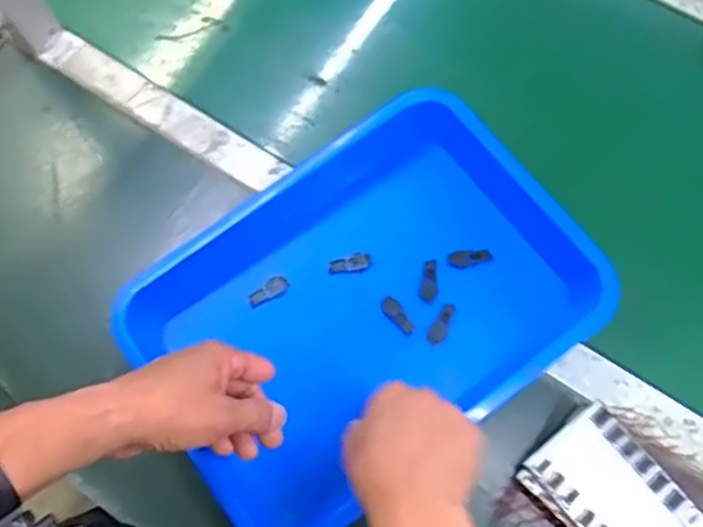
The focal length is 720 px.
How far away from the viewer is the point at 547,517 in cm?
56.6

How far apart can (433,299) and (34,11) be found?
2.078 feet

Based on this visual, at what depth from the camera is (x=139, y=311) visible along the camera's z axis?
62.4 centimetres

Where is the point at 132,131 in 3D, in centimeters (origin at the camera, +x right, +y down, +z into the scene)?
(-21.4, -12.9, 70.4)

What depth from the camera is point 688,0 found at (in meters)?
0.71

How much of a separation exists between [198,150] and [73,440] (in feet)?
1.15

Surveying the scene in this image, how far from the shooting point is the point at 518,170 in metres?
0.64

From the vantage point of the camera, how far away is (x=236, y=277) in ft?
2.12

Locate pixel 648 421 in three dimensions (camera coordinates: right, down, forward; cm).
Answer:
(24.2, 12.9, 58.7)

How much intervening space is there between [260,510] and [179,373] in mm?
148

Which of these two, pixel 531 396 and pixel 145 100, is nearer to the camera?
pixel 531 396

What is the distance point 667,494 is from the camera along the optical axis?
0.55m

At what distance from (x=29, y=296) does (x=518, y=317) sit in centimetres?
46.2

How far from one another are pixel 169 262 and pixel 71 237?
13.4 cm

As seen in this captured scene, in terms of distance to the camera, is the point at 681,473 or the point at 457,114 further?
the point at 457,114

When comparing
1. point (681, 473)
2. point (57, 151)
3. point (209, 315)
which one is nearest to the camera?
point (681, 473)

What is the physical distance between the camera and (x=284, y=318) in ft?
2.11

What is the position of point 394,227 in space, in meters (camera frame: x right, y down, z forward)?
(0.039, -0.033, 0.657)

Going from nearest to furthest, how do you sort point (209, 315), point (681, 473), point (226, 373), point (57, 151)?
point (226, 373)
point (681, 473)
point (209, 315)
point (57, 151)

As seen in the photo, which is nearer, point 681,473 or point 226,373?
point 226,373

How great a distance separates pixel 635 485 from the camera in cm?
55.3

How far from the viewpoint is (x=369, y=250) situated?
65.4cm

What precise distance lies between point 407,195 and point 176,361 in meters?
0.28
